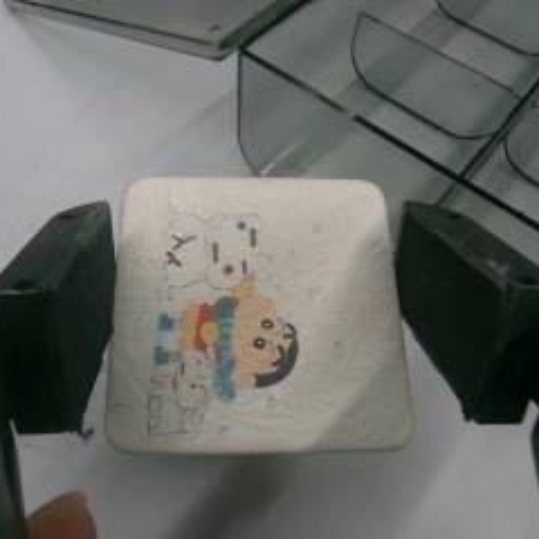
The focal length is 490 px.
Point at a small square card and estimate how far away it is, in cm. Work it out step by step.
Location: (259, 360)
Edges: (115, 315), (398, 315)
Size in the image = 398 - 115 = 283 px
Actual size ≈ 5.3 cm
Depth = focal length · actual size / size in the image = 490 · 5.3 / 283 = 9.2 cm
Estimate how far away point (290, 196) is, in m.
0.10
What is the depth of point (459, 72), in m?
0.18
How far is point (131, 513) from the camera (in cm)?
11.2
